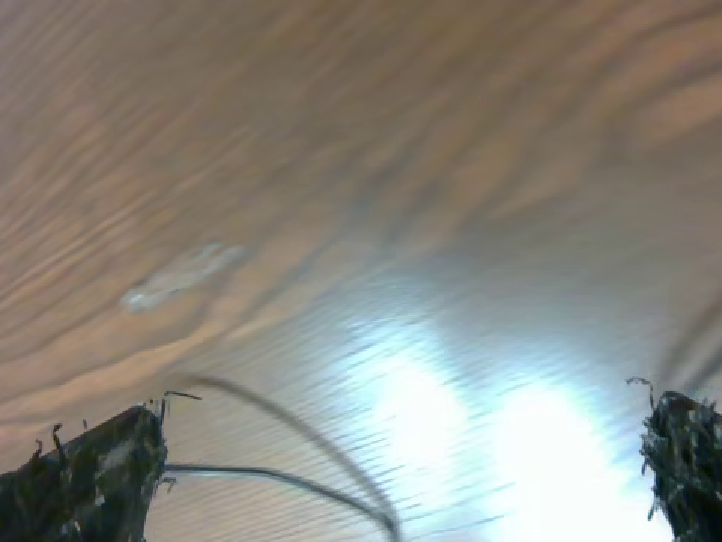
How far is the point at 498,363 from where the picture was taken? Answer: 9.9 inches
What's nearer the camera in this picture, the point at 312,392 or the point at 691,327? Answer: The point at 691,327
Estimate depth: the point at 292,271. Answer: 10.3 inches
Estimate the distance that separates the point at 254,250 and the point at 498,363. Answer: 5.6 inches
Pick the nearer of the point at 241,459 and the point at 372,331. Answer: The point at 372,331
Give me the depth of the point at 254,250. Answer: 10.3 inches
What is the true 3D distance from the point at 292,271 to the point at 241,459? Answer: 5.3 inches
